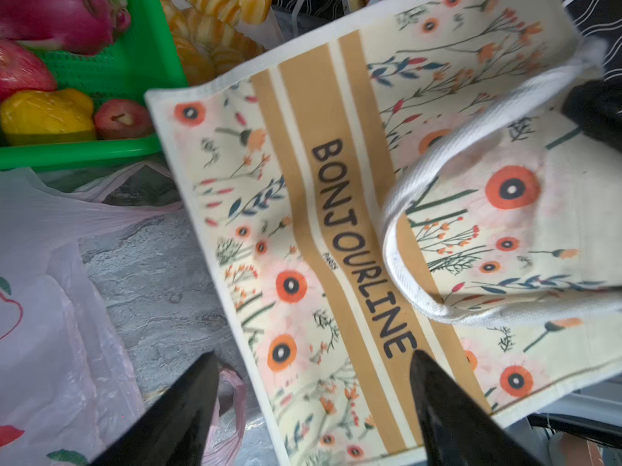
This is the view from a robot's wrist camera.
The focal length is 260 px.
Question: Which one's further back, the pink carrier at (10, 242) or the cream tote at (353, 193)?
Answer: The pink carrier is deeper.

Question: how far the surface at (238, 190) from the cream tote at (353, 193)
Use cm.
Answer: Best guess: 9.9 centimetres.

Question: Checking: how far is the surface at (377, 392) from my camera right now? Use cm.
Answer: Its depth is about 21.7 centimetres.

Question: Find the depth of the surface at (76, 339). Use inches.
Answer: I'd say 10.6 inches.

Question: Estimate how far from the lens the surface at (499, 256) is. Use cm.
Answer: I'd say 18.3 centimetres.

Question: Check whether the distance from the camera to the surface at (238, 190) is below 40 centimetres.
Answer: Yes.

